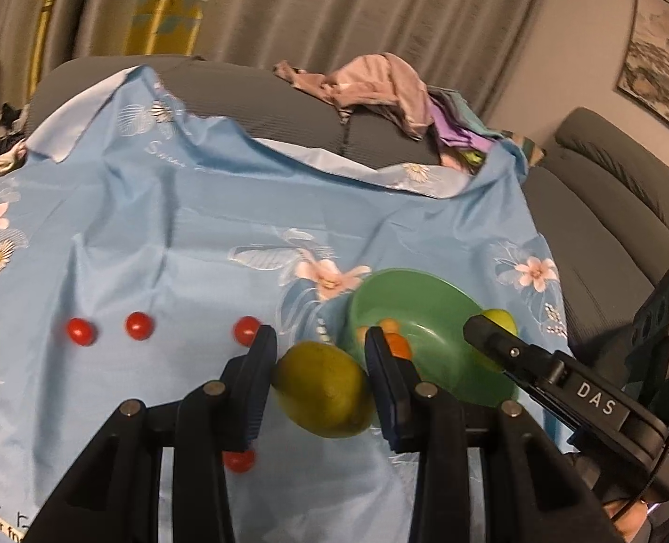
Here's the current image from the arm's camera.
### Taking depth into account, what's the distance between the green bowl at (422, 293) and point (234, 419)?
31.7 cm.

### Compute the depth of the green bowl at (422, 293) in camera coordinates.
35.3 cm.

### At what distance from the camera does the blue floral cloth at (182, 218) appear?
36.2 cm.

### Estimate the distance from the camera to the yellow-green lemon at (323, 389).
9.4 cm.

